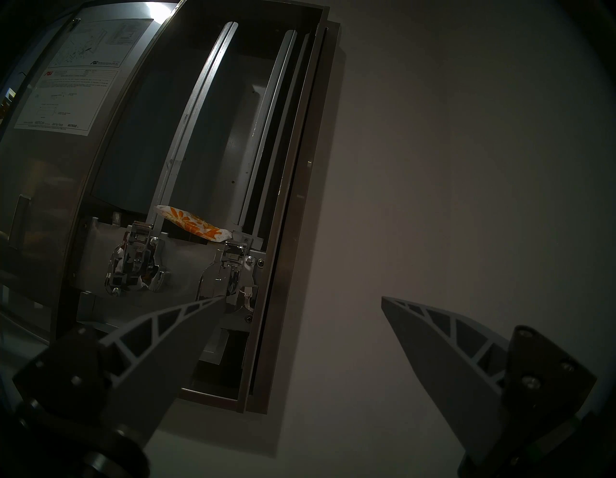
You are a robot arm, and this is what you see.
The scene depth at pixel (225, 334) is 10.9 inches.
Out of pixel (382, 455) and pixel (451, 38), the one further from the camera is pixel (451, 38).
Between pixel (466, 64) and pixel (386, 47), the one that comes first in depth is pixel (466, 64).
In this image, the depth of pixel (202, 401) is roughly 9.8 inches.
The distance between the camera and pixel (256, 57) comes out to 17.9 inches.
